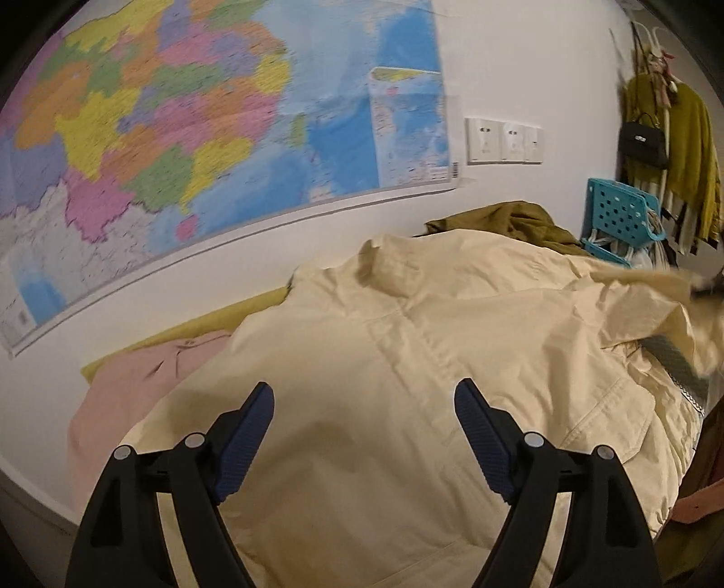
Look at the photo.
Estimate the camera's range to the wall map at (204,136). Answer: 0.232 meters
What is the Euclidean distance between the wall map at (204,136) and the spot at (399,463)? Answer: 0.389 meters
the camera and the spot at (227,272) less than 0.15 meters apart? True or false? Answer: false
Estimate the camera's range to the spot at (478,405). Answer: 0.084 meters
Determine the distance from the spot at (545,111) to the spot at (478,405). Answer: 0.709 meters
The spot at (177,265) — depth? Answer: 0.319 meters
Tell me how far it is between the spot at (227,272) and the spot at (460,310). Answer: 0.327 meters
